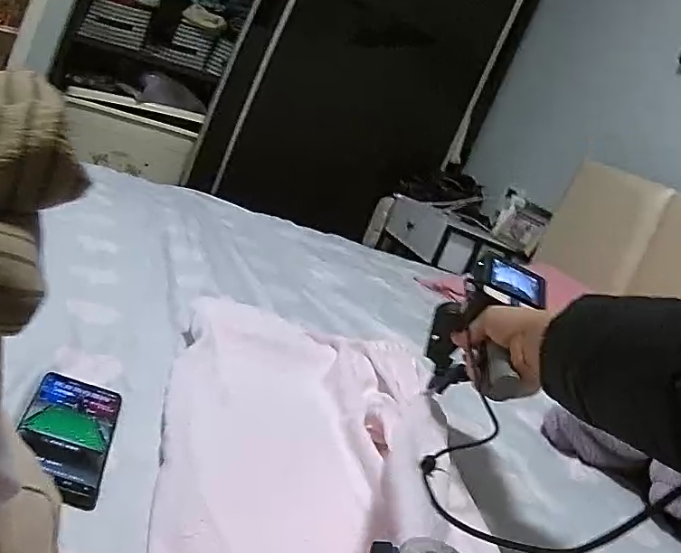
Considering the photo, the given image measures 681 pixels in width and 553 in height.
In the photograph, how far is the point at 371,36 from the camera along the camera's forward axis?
2.662 metres

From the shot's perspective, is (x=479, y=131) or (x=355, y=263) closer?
(x=355, y=263)

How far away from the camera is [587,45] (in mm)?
2428

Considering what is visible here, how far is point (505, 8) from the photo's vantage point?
2785 millimetres

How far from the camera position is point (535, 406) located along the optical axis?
3.632 feet

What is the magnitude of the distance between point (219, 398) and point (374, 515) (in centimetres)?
20.9

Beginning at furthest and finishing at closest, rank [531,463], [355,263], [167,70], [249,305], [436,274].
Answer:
[167,70] > [436,274] > [355,263] > [249,305] > [531,463]

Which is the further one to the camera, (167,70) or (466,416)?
(167,70)

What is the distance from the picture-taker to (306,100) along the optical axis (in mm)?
2677

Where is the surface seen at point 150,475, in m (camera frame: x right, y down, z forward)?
(-0.155, 0.154, 0.509)

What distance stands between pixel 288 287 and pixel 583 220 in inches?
48.06

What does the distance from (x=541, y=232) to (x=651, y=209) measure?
0.521 metres

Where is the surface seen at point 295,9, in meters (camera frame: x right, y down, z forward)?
(-0.195, -1.073, 2.547)

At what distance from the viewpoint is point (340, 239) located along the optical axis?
1.899 meters

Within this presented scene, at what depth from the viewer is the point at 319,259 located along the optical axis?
61.21 inches

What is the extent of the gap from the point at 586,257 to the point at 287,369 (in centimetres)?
144.7

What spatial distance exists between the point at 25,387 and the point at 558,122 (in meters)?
2.324

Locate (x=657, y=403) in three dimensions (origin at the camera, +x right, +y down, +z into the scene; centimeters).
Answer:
(22.6, 8.6, 43.8)

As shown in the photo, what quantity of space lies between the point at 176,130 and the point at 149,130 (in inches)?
4.42

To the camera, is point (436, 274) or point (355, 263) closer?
point (355, 263)

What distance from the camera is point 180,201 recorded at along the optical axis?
1.612 meters

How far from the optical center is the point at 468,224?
2424 mm

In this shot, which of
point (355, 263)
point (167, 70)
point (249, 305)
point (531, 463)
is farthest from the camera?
point (167, 70)
